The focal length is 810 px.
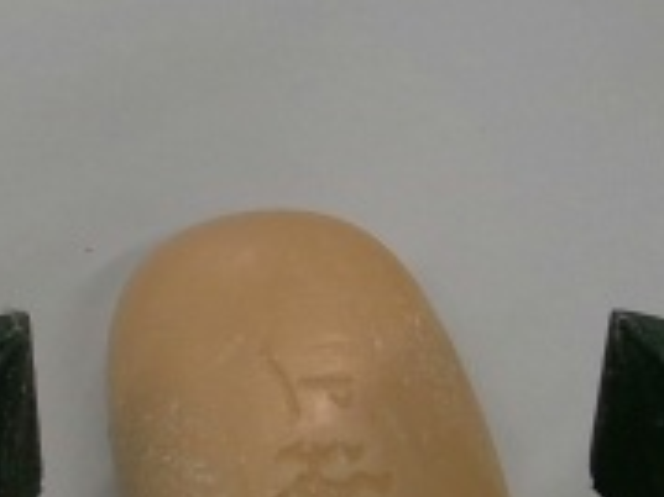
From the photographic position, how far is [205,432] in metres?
0.117

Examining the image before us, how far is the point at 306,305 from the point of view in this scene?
0.129 m

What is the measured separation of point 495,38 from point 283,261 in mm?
103

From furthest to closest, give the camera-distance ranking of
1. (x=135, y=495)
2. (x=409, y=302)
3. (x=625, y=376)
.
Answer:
(x=409, y=302) > (x=135, y=495) > (x=625, y=376)

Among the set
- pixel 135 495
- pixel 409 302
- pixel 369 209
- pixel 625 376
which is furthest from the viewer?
pixel 369 209

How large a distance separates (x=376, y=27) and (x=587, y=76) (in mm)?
52

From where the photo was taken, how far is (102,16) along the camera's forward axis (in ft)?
0.638

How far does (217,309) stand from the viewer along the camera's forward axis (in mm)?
129

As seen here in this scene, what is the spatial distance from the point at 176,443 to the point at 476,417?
1.88 inches

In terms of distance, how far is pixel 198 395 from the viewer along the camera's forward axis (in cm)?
12.1

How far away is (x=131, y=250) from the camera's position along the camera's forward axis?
6.26 inches

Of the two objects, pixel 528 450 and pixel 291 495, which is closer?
pixel 291 495

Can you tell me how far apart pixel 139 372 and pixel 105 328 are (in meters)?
0.026

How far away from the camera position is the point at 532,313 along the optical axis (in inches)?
6.49

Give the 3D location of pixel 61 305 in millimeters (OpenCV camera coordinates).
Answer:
(-52, 11, 149)

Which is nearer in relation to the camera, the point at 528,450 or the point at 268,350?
the point at 268,350

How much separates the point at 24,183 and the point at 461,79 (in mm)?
104

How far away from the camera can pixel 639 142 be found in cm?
19.6

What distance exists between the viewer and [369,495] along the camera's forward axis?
113mm

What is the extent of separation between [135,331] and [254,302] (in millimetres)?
21

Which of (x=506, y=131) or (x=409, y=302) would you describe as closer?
(x=409, y=302)

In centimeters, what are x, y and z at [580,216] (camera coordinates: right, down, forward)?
(5.2, -0.6, 18.1)

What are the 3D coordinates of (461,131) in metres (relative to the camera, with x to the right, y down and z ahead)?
(0.029, -0.026, 0.190)
